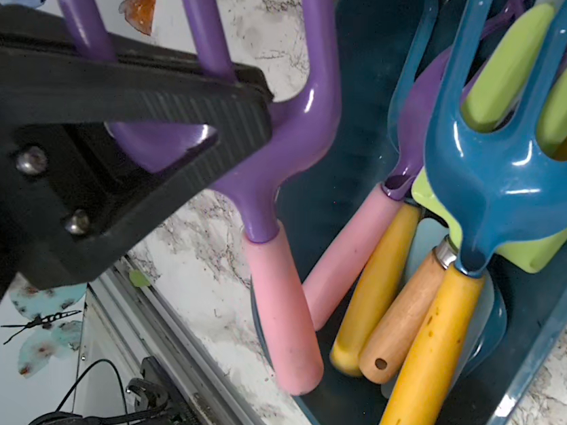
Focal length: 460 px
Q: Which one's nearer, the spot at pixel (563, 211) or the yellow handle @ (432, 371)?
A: the spot at pixel (563, 211)
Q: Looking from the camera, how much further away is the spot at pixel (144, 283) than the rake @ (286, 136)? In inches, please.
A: 17.9 inches
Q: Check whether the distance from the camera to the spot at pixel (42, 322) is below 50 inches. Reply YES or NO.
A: YES
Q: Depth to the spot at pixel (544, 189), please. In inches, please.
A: 5.4 inches
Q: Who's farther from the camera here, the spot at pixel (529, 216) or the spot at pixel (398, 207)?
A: the spot at pixel (398, 207)
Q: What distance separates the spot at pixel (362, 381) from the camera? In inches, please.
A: 10.1 inches
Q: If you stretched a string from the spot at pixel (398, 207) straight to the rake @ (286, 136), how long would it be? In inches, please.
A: 4.7 inches
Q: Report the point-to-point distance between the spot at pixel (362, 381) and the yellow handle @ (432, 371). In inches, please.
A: 2.8 inches
